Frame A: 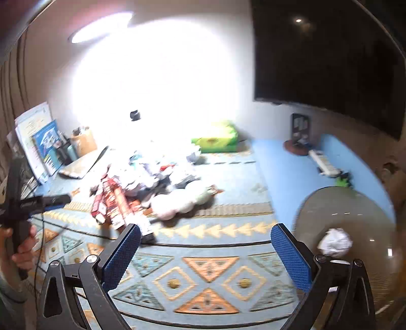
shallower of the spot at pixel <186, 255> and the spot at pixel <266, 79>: spot at pixel <186, 255>
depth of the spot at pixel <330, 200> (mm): 204
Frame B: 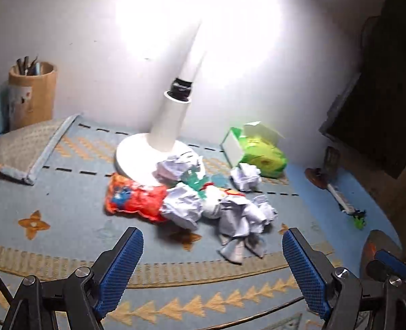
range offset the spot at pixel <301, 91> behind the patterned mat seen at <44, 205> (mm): 246
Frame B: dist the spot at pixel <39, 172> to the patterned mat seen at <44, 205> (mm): 62
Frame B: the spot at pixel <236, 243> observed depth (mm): 269
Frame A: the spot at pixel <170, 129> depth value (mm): 497
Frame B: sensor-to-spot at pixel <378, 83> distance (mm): 348
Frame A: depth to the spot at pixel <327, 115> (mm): 403
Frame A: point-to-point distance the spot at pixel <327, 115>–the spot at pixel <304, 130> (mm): 159
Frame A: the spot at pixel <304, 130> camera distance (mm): 394
